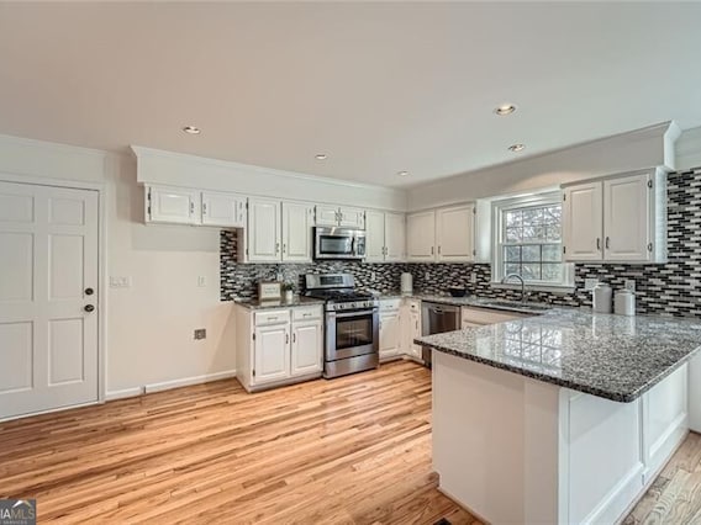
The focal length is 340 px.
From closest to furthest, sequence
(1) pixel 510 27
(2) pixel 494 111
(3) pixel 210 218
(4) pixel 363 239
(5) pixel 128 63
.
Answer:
1. (1) pixel 510 27
2. (5) pixel 128 63
3. (2) pixel 494 111
4. (3) pixel 210 218
5. (4) pixel 363 239

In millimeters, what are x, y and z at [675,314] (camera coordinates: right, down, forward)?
(2658, 428, 2780)

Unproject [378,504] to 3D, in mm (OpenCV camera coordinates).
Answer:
(158, 1363, 1933)

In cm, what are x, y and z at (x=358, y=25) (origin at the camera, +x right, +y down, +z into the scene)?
(4, -107, 155)

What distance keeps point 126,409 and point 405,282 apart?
368cm

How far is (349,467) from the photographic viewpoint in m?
2.28

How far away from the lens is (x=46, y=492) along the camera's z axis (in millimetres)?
2060

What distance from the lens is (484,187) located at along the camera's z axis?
404cm

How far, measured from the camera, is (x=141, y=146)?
3.16 meters

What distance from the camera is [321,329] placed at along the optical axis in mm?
4012

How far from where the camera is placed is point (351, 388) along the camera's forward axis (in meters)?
3.69

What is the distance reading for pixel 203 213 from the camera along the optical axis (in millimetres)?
3590

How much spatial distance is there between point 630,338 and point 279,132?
283 centimetres

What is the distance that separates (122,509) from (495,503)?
200 cm

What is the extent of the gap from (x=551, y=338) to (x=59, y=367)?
409cm

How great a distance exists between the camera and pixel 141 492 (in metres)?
2.06

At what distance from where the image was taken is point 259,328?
3636 mm

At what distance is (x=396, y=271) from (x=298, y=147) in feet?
9.29

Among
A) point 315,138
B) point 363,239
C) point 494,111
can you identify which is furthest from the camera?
point 363,239

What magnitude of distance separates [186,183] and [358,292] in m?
2.45

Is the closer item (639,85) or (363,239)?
(639,85)

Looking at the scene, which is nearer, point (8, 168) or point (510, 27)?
point (510, 27)

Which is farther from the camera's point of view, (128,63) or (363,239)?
(363,239)
